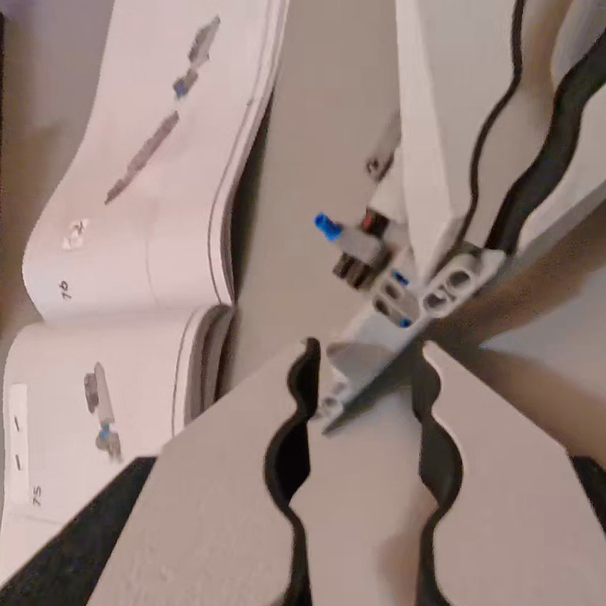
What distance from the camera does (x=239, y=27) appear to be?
279mm

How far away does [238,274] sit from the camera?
227mm

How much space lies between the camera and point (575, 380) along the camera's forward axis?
135 millimetres

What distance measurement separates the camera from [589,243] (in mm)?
147

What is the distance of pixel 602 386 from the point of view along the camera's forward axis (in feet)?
0.428

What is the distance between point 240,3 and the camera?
28.4 cm

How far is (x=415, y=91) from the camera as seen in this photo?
115 millimetres

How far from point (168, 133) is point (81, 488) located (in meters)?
0.159

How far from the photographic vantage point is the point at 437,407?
0.104 m

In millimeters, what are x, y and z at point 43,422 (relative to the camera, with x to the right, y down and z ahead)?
(-110, 55, 254)

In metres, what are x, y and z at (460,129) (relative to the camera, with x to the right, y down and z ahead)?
(0.031, -0.032, 0.114)

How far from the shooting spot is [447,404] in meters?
0.105

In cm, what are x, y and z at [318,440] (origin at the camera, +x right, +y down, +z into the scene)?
(0.6, 4.5, 17.7)
